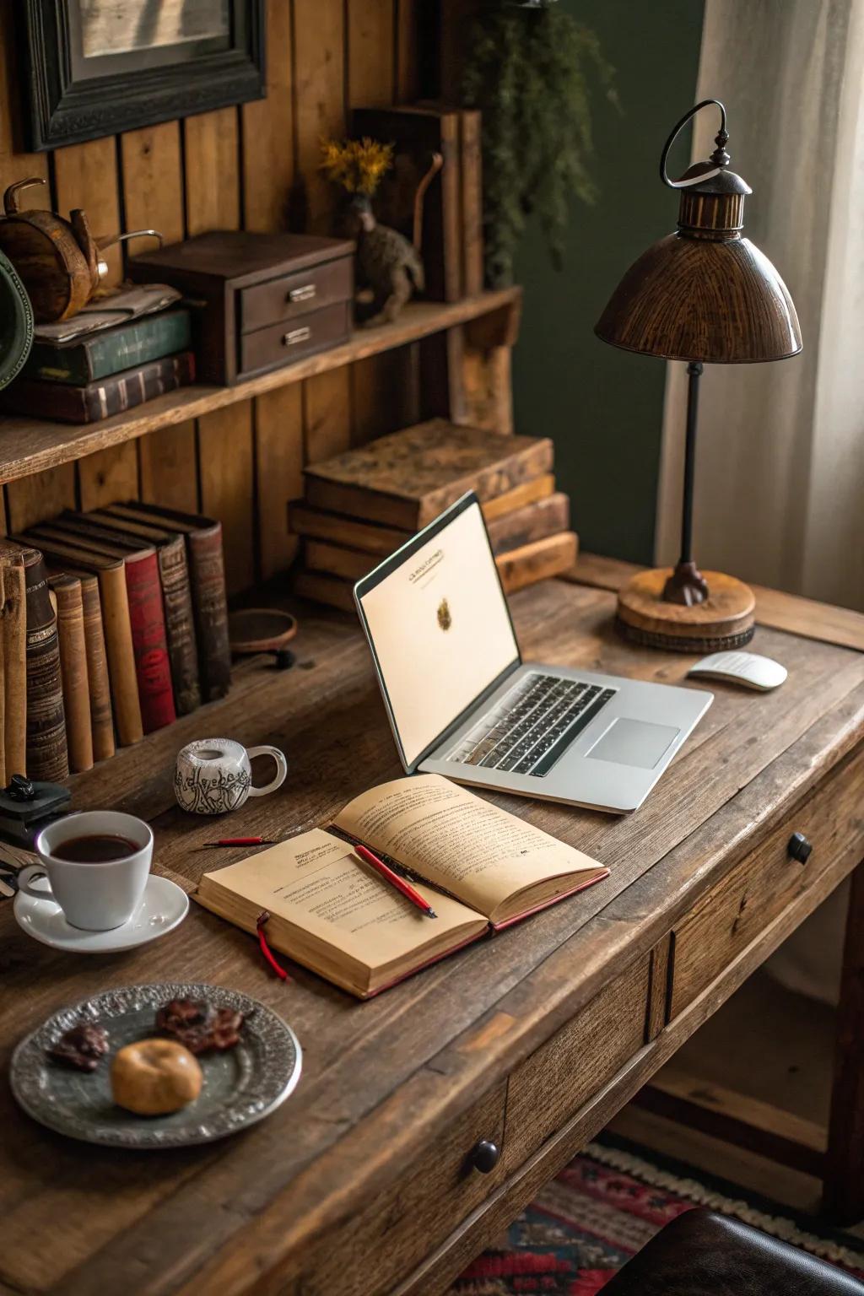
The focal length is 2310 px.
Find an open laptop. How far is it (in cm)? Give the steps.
Pixel: (499, 689)
Edges: (364, 578), (649, 791)
Size in pixels = sqrt((649 - 364)^2 + (791 - 578)^2) = 356 px
Actual size: about 28.2 cm
Depth = focal length * actual size / size in pixels = 2310 * 28.2 / 356 = 183.0 cm
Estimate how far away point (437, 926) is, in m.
1.56
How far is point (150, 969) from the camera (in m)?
1.55
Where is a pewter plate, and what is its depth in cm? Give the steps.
Pixel: (131, 1022)
Edges: (9, 1078), (299, 1063)
Size in pixels = sqrt((299 - 9)^2 + (1078 - 1063)^2) = 290 px
Actual size: about 18.2 cm
Depth = focal length * actual size / size in pixels = 2310 * 18.2 / 290 = 145.0 cm
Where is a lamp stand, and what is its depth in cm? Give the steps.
Pixel: (684, 586)
Edges: (687, 650), (692, 360)
Size in pixels = sqrt((692 - 687)^2 + (650 - 360)^2) = 290 px
Actual size: about 25.1 cm
Depth = focal length * actual size / size in pixels = 2310 * 25.1 / 290 = 199.9 cm
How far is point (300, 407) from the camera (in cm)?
211.5
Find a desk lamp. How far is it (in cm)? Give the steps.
Pixel: (699, 328)
Edges: (684, 650), (711, 99)
Size in pixels = sqrt((711 - 684)^2 + (650 - 99)^2) = 552 px
Actual size: about 43.3 cm
Depth = focal length * actual size / size in pixels = 2310 * 43.3 / 552 = 181.2 cm
